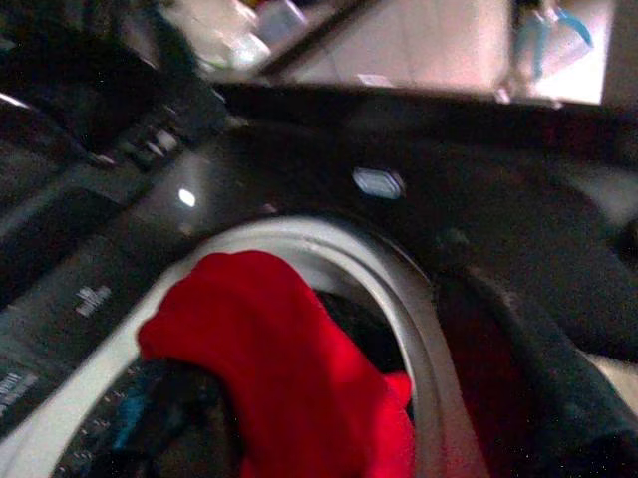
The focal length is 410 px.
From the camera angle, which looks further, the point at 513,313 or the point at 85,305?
the point at 85,305

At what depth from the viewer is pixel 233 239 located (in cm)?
42.8

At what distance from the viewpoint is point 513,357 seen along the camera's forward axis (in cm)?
6.7

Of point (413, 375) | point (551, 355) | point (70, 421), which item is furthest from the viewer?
point (70, 421)

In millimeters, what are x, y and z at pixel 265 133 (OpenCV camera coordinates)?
(-51, -95, 367)

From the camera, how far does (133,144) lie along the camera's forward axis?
0.35 meters

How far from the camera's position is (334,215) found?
35.5 cm

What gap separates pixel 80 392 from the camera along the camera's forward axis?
0.43 meters

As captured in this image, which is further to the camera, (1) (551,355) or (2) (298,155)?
(2) (298,155)

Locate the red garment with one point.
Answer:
(280, 349)

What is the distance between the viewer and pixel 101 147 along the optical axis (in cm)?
33.8

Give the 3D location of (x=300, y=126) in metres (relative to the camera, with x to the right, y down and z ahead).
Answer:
(-0.018, -0.093, 0.340)

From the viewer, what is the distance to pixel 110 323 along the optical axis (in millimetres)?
430

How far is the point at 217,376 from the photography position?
2.69 inches

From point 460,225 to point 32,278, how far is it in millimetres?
360

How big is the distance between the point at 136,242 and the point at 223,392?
379 millimetres

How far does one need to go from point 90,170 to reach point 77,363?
21.5 centimetres

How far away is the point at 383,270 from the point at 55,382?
355 millimetres
